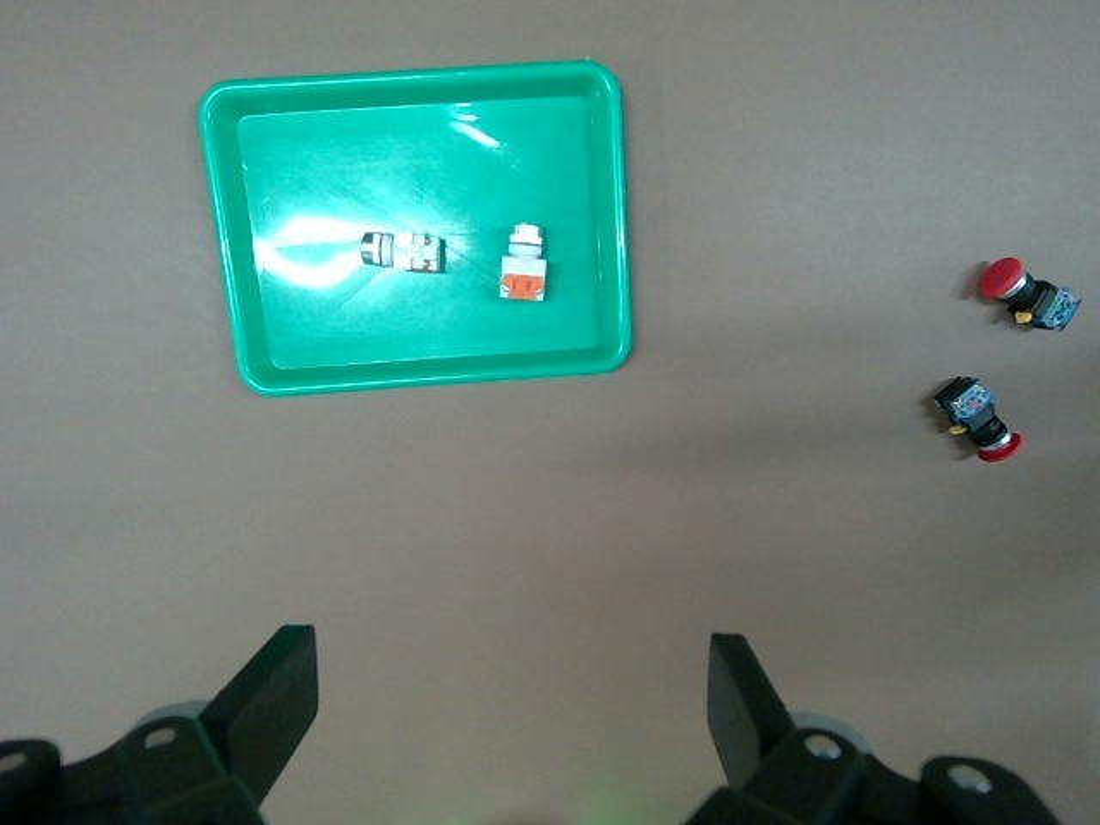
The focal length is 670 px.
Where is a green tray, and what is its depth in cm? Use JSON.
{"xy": [459, 155], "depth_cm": 56.0}
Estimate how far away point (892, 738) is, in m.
0.695
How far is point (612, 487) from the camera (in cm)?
62.5
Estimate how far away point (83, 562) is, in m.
0.609
